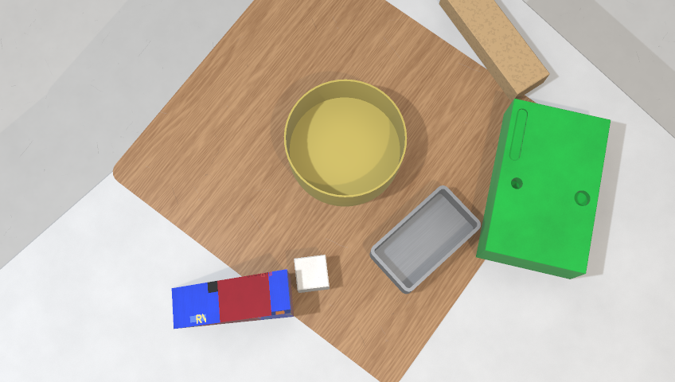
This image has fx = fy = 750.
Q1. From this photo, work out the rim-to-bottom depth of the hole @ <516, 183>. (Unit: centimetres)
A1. 1.4

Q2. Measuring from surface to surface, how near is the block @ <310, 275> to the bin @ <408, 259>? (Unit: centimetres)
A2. 4.5

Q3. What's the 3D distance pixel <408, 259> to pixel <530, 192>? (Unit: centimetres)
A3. 13.9

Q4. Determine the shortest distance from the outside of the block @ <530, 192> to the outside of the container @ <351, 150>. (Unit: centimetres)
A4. 9.5

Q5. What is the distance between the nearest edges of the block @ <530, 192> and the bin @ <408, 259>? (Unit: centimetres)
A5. 0.5

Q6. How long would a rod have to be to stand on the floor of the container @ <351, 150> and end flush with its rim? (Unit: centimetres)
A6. 4.5

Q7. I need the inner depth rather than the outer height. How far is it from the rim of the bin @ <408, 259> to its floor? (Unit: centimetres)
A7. 2.2

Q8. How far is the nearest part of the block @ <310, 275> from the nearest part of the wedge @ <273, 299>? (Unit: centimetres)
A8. 0.7

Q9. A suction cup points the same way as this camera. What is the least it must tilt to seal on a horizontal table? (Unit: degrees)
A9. 13

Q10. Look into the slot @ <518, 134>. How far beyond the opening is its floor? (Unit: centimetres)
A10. 0.3

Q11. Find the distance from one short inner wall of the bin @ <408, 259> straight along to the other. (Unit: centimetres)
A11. 9.6

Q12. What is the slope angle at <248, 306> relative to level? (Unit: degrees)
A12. 26

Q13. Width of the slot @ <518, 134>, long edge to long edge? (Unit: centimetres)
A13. 1.1

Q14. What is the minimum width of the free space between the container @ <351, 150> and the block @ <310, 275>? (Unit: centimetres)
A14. 5.5

